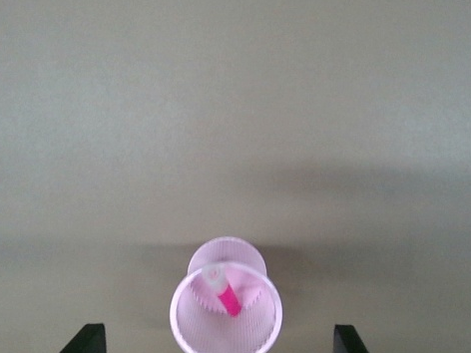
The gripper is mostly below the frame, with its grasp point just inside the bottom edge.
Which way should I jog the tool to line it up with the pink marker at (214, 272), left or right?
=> left
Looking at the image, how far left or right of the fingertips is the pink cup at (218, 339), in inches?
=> 0.6 inches left
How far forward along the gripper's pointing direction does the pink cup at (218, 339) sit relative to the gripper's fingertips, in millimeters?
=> 182 millimeters
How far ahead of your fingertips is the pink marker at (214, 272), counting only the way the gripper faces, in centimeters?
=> 13.0 centimeters
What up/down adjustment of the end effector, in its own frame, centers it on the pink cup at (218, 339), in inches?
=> 3.1 inches down
